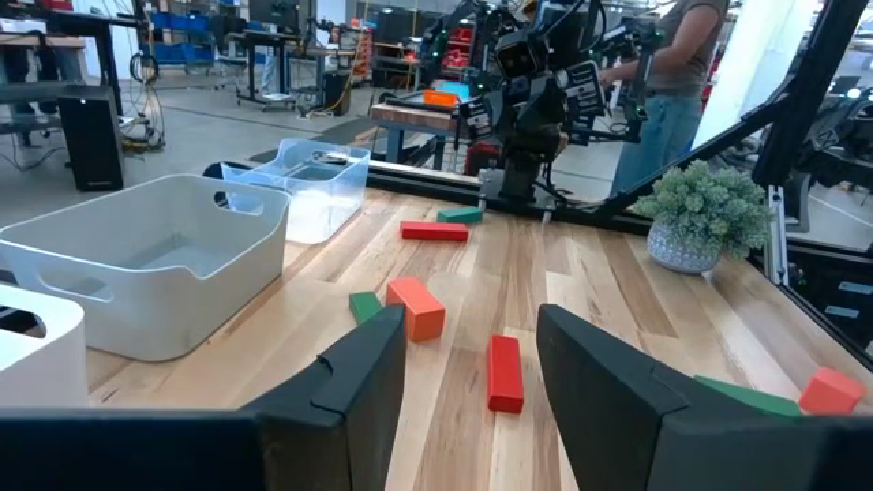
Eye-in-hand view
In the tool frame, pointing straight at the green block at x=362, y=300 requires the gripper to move down.
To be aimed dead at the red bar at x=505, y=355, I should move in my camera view down.
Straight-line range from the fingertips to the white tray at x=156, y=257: 0.45 m.
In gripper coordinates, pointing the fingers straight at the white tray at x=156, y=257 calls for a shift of 0.30 m to the left and 0.10 m down.
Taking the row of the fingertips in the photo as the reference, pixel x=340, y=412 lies below it.
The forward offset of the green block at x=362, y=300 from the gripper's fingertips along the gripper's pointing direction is 0.27 m.
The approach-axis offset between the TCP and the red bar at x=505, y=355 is 0.21 m.
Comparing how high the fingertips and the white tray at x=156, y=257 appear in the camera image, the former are lower.
